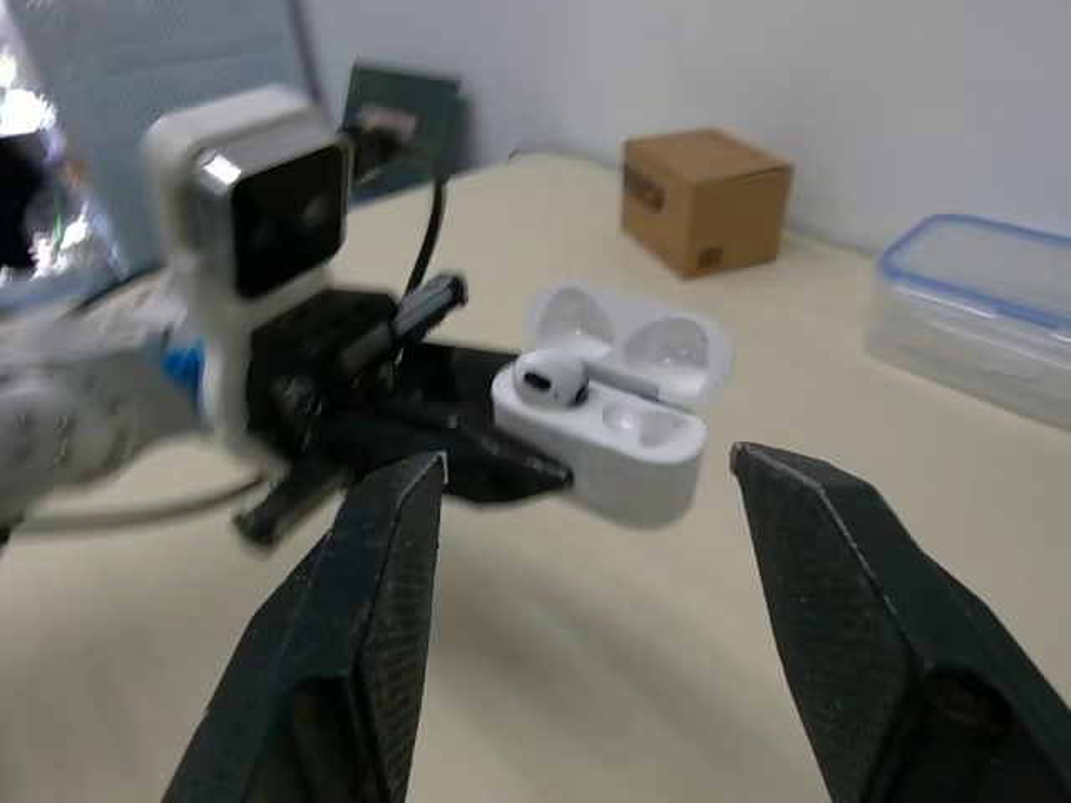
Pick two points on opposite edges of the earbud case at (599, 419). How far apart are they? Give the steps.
Real size ≈ 5.5 cm
Edges: (574, 496), (640, 299)
Size in pixels = √((640 - 574)² + (496 - 299)²) = 208 px
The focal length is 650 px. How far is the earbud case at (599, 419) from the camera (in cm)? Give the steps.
Distance from the camera = focal length × real size / size in pixels = 650 × 5.5 / 208 = 17.2 cm
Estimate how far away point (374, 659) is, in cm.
6.3
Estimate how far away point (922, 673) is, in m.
0.06
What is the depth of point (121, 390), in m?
0.25
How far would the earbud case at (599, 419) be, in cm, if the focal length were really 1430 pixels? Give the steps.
Distance from the camera = focal length × real size / size in pixels = 1430 × 5.5 / 208 = 37.8 cm
